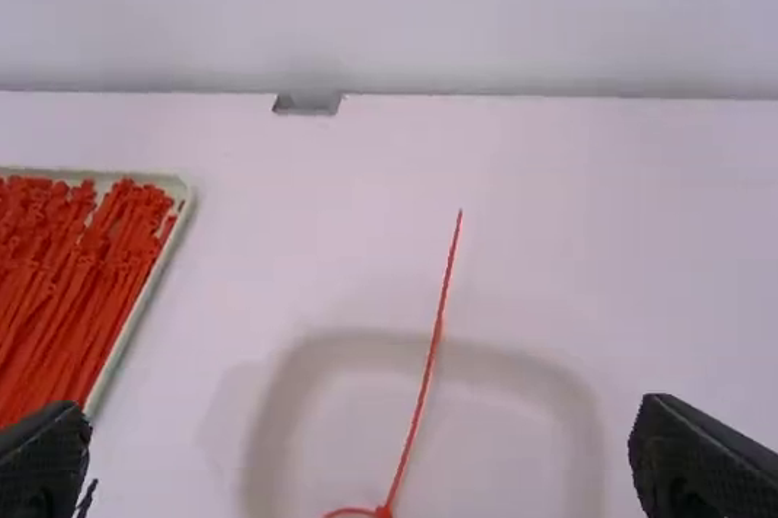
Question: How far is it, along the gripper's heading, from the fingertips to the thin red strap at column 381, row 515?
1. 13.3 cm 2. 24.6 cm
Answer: 1

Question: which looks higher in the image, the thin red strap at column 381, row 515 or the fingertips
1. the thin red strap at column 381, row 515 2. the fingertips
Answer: 2

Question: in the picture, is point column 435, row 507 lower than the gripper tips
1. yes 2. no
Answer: 1

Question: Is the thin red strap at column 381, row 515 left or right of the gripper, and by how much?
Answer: Right by 1.0 cm.

